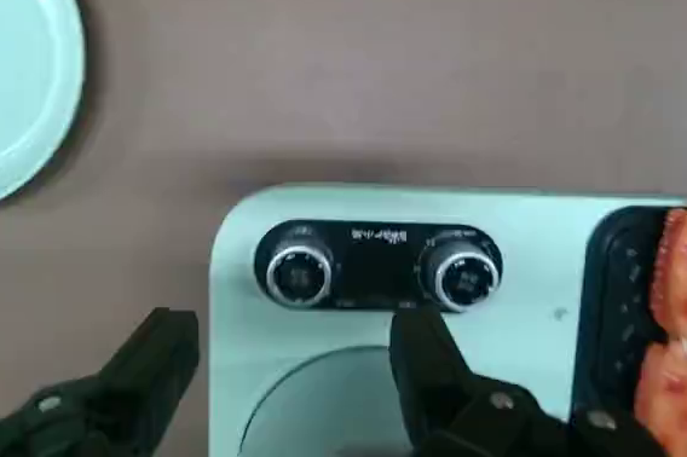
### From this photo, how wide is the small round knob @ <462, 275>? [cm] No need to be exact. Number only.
3

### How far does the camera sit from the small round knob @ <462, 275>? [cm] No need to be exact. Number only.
23

